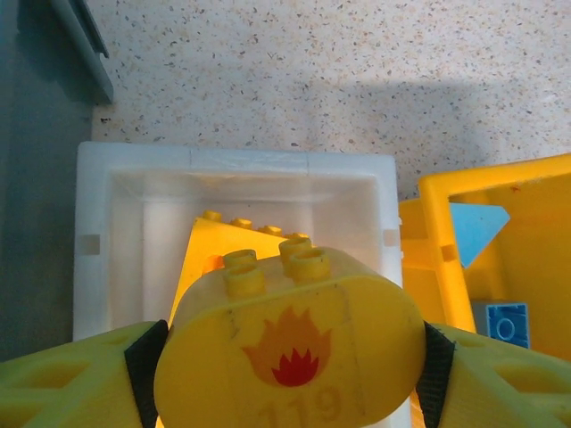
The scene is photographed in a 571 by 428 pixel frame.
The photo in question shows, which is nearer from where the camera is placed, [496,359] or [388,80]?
[496,359]

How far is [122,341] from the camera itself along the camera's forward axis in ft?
0.251

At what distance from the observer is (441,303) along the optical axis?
5.99 inches

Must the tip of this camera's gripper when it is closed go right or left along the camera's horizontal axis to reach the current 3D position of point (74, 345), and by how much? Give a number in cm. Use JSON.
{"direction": "left", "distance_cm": 4.7}

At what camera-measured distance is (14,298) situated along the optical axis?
0.286 ft

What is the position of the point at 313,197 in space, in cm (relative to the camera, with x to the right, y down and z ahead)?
(1.5, -0.9, 19.0)

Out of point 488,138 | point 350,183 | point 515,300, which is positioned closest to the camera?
point 350,183

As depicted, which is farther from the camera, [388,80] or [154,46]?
[388,80]

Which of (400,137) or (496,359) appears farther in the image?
(400,137)

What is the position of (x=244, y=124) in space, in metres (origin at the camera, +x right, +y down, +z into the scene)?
(-0.025, -0.055, 0.213)

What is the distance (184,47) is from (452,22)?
203mm

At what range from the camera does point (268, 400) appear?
73 millimetres

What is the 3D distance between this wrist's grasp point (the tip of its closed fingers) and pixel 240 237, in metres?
0.081

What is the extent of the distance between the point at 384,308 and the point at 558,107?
305mm

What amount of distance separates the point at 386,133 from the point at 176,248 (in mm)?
156

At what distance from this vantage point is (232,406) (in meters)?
0.071

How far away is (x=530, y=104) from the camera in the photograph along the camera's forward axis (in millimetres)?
274

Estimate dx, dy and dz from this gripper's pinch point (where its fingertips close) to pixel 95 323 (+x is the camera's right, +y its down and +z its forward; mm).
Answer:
(-63, 1, 19)

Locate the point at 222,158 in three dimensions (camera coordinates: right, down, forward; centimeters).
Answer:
(-2.3, -2.0, 12.9)

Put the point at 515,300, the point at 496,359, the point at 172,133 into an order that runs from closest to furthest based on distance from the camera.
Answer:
the point at 496,359, the point at 172,133, the point at 515,300

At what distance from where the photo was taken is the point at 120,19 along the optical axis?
20.1cm

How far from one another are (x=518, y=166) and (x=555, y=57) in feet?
0.656

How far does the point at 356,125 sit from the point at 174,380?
200 millimetres

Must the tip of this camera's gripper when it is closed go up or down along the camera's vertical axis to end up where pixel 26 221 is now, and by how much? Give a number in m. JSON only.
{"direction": "up", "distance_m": 0.032}

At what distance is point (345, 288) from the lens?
75 millimetres

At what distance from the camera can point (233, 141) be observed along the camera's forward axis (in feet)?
0.689

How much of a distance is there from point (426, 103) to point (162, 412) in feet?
0.818
